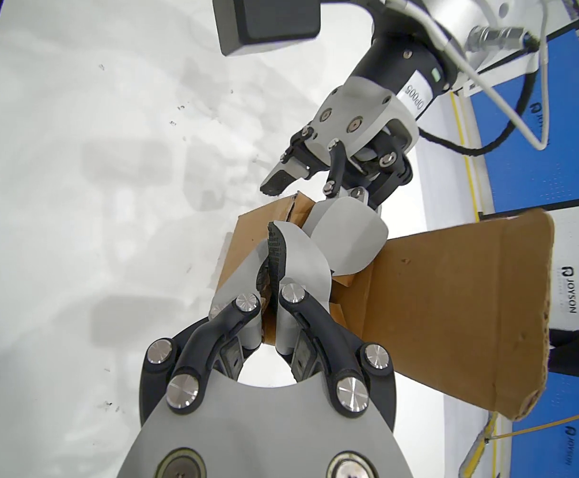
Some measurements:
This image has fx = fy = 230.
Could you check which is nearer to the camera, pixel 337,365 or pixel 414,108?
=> The closer one is pixel 337,365.
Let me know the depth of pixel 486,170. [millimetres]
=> 2274 millimetres.
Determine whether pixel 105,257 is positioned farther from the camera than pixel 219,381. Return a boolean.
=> True
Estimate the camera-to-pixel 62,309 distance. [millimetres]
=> The depth is 158 millimetres.
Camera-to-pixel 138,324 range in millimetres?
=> About 185 millimetres from the camera.
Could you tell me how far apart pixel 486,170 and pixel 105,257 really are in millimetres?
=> I get 3073 millimetres.
